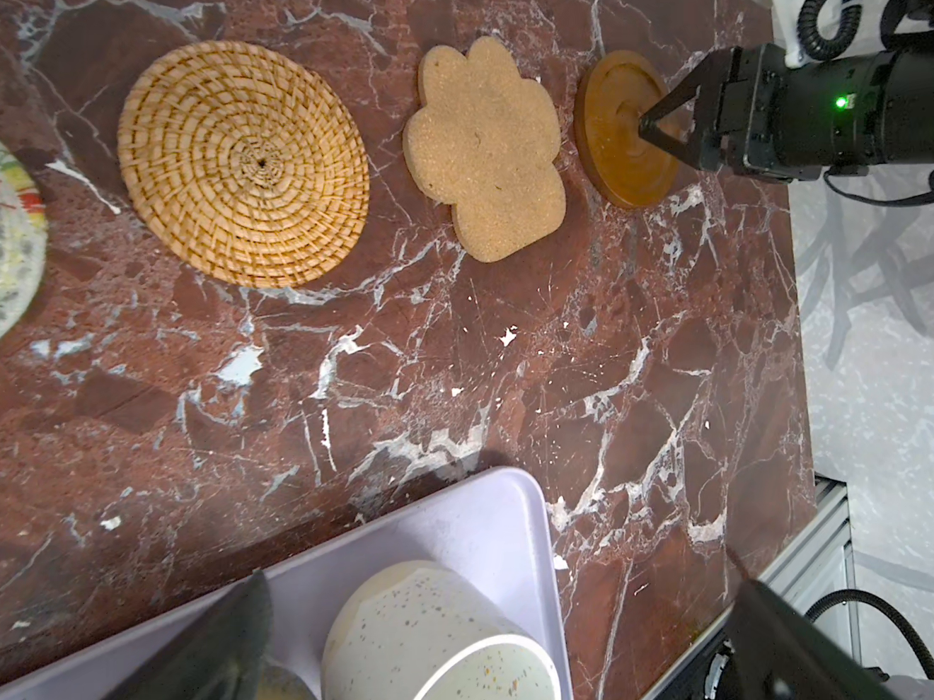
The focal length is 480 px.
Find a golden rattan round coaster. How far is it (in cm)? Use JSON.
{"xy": [244, 165], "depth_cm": 22.4}
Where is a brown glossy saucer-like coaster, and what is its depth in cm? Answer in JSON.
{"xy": [631, 171], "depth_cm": 36.8}
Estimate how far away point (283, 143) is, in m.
0.23
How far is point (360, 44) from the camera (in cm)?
25.9
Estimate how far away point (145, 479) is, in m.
0.21
